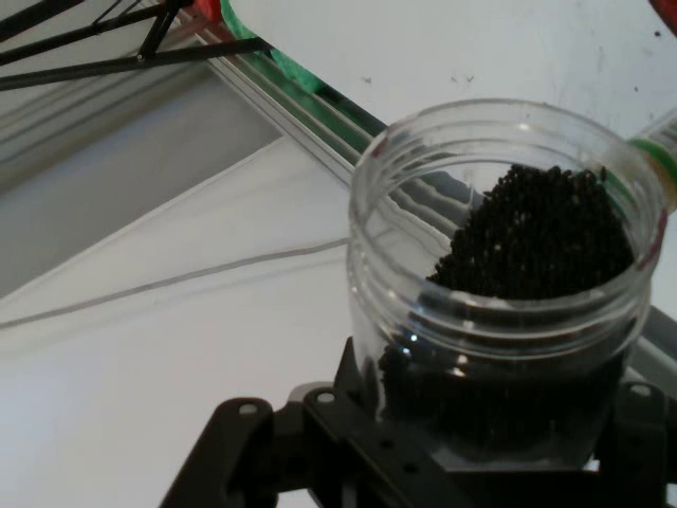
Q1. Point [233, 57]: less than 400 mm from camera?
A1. No.

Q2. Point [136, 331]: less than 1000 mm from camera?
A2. Yes.

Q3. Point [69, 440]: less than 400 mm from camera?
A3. No.

